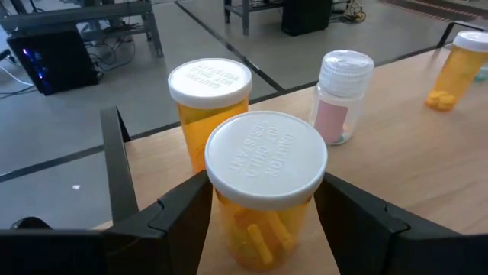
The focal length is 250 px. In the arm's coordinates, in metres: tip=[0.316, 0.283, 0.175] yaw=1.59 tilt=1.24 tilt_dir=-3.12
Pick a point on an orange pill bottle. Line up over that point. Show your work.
Orange pill bottle: at (267, 150)
Where the gripper would land: (268, 182)
Offset right in the picture ≈ -0.002 m
Offset up in the picture ≈ -0.008 m (measured in the arm's xy plane; from this camera angle, the point appears above the landing spot)
Picture right, in the arm's axes = (cos(yaw), sin(yaw)) = (cos(1.59), sin(1.59)) = (-0.019, 1.000)
Picture up, in the arm's axes = (-sin(yaw), cos(yaw)) = (-1.000, -0.019)
Move = offset right × picture right + offset up × picture up = -0.002 × (-0.019, 1.000) + (-0.008) × (-1.000, -0.019) = (0.008, -0.002) m
New position = tip + move = (0.316, 0.283) + (0.008, -0.002) = (0.324, 0.281) m
Distance to move = √(0.008² + (-0.002)²) = 0.008 m
Lined up already (within 0.02 m)? 0.008 < 0.02, so yes
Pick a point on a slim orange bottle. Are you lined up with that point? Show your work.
Slim orange bottle: at (210, 81)
Where the gripper would land: (268, 182)
Offset right in the picture ≈ -0.029 m
Offset up in the picture ≈ 0.050 m
Picture right, in the arm's axes = (cos(yaw), sin(yaw)) = (cos(1.59), sin(1.59)) = (-0.019, 1.000)
Picture up, in the arm's axes = (-sin(yaw), cos(yaw)) = (-1.000, -0.019)
Move = offset right × picture right + offset up × picture up = -0.029 × (-0.019, 1.000) + 0.050 × (-1.000, -0.019) = (-0.049, -0.030) m
New position = tip + move = (0.316, 0.283) + (-0.049, -0.030) = (0.267, 0.253) m
Distance to move = √((-0.049)² + (-0.030)²) = 0.057 m
Lined up (within 0.02 m)? 0.057 ≥ 0.02, so no
